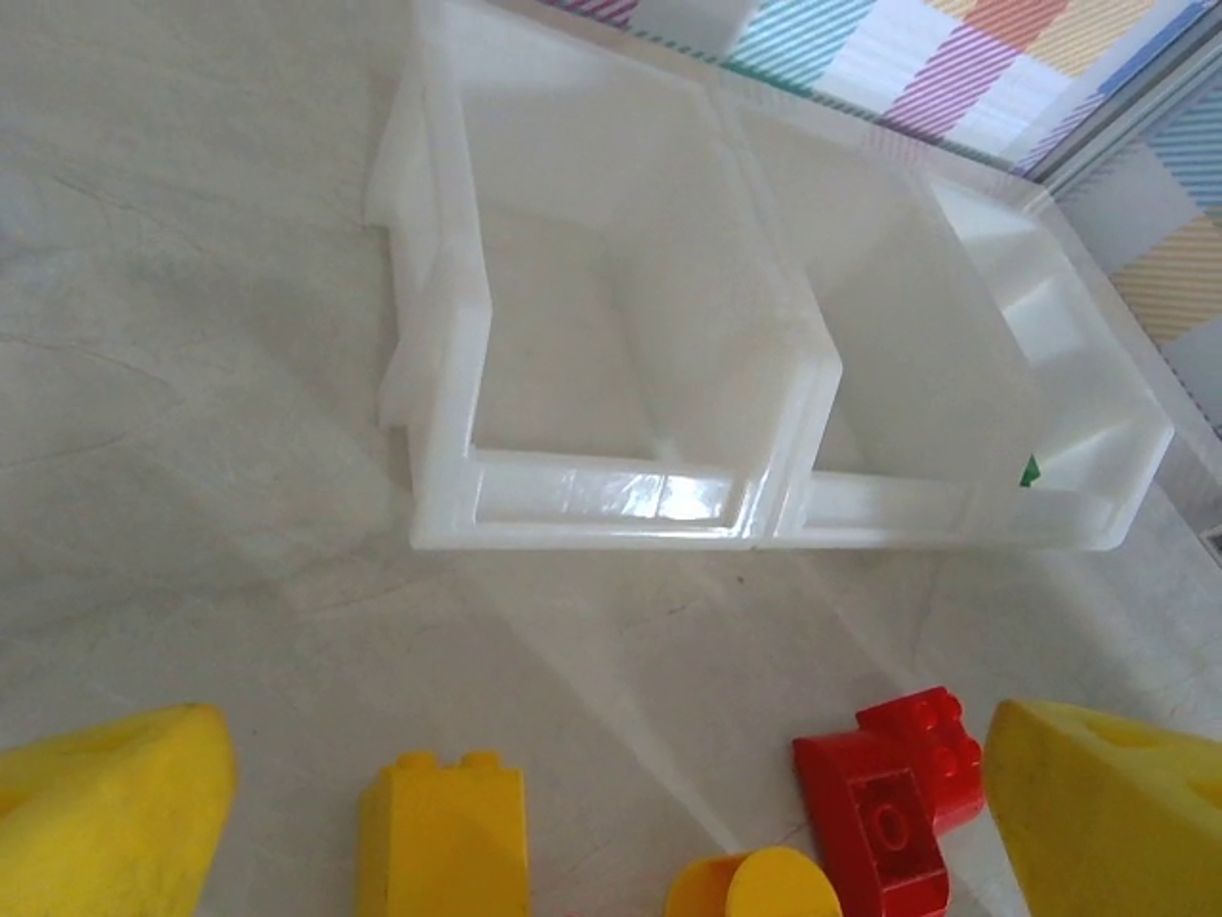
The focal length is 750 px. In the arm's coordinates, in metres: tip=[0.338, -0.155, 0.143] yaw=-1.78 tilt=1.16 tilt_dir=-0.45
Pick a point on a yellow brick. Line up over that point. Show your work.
Yellow brick: at (442, 839)
Where the gripper would land: (397, 857)
Offset right in the picture: about 0.009 m
Offset up in the picture: about 0.004 m
Picture right, in the arm's axes = (cos(yaw), sin(yaw)) = (cos(-1.78), sin(-1.78)) = (-0.208, -0.978)
Picture up, in the arm's axes = (-sin(yaw), cos(yaw)) = (0.978, -0.208)
Move = offset right * picture right + offset up * picture up = 0.009 * (-0.208, -0.978) + 0.004 * (0.978, -0.208) = (0.002, -0.010) m
New position = tip + move = (0.338, -0.155) + (0.002, -0.010) = (0.340, -0.165) m
Distance to move = sqrt(0.002^2 + (-0.010)^2) = 0.010 m
Already lined up (within 0.02 m)? 0.010 < 0.02, so yes
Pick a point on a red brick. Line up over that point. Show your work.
Red brick: at (890, 782)
Where the gripper would land: (397, 857)
Offset right in the picture: about 0.162 m
Offset up in the picture: about 0.033 m
Picture right, in the arm's axes = (cos(yaw), sin(yaw)) = (cos(-1.78), sin(-1.78)) = (-0.208, -0.978)
Picture up, in the arm's axes = (-sin(yaw), cos(yaw)) = (0.978, -0.208)
Move = offset right * picture right + offset up * picture up = 0.162 * (-0.208, -0.978) + 0.033 * (0.978, -0.208) = (-0.001, -0.165) m
New position = tip + move = (0.338, -0.155) + (-0.001, -0.165) = (0.337, -0.320) m
Distance to move = sqrt((-0.001)^2 + (-0.165)^2) = 0.165 m
Already lined up (within 0.02 m)? 0.165 >= 0.02, so no
